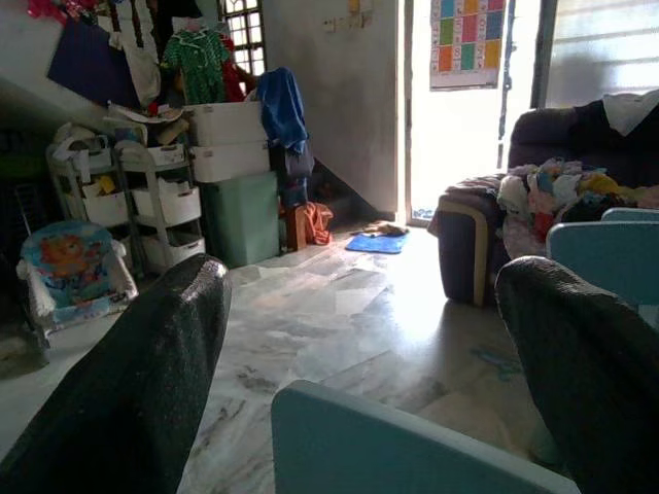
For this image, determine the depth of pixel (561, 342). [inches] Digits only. 2.9
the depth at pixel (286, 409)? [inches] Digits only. 18.7
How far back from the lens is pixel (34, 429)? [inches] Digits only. 2.2
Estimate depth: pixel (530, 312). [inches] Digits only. 3.3
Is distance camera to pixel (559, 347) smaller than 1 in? No
